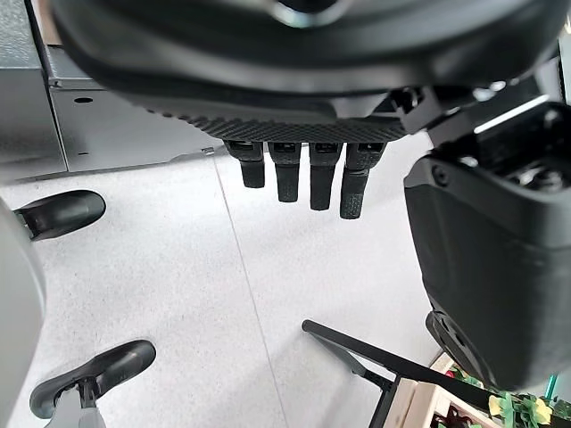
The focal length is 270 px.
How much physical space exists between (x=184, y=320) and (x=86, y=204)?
11.52 inches

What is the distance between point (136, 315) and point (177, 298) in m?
0.077

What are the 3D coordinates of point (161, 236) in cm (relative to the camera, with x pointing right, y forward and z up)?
(-28.6, 56.3, -2.8)

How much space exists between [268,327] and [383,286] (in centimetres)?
48.0

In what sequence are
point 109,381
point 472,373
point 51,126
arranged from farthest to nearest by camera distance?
point 109,381, point 51,126, point 472,373

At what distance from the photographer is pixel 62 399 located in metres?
0.416

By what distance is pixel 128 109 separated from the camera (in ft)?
0.819

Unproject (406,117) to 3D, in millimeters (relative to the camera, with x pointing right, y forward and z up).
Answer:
(24, 62, 24)

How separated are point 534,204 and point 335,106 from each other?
41 millimetres

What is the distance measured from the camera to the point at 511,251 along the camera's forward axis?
2.41 inches

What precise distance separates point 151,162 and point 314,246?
47.0 cm

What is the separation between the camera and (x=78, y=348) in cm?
48.5

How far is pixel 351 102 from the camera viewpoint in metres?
0.055

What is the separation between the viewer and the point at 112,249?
1.698ft

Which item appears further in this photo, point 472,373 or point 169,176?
point 169,176

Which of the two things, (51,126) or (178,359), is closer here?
(51,126)

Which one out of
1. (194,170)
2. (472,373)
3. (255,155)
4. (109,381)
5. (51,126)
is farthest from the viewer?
(194,170)

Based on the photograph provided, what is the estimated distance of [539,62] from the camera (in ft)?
0.148

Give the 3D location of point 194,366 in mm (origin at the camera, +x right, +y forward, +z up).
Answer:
(-227, 592, -310)

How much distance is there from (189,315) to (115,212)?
25.6 cm

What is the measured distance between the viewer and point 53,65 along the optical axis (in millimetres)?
167

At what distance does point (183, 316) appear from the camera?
0.582 m
